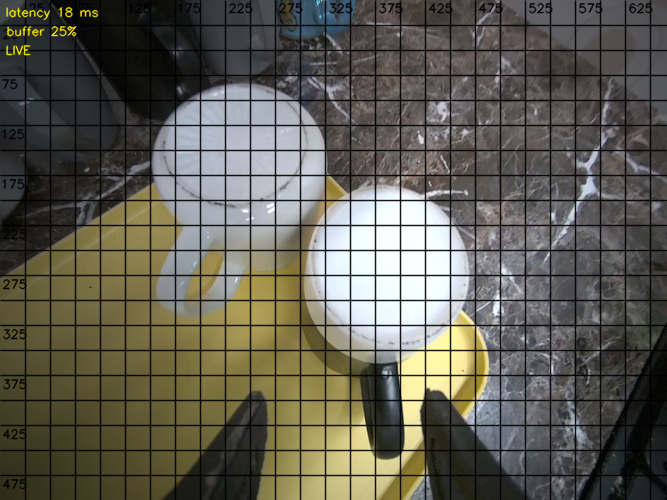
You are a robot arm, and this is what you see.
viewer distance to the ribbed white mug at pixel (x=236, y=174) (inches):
6
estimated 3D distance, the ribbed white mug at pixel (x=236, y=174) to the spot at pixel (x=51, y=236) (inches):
7
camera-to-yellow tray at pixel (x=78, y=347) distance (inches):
8
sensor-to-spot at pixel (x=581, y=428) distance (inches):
8
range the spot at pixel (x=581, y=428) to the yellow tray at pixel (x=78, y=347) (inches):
14
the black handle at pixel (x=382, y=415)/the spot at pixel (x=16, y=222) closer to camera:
black handle at pixel (x=382, y=415)
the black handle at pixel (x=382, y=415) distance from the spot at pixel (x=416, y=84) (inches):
12
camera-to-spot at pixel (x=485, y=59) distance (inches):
13
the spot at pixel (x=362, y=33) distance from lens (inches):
13
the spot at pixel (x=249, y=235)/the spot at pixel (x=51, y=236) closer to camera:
spot at pixel (x=249, y=235)
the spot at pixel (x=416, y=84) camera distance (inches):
12
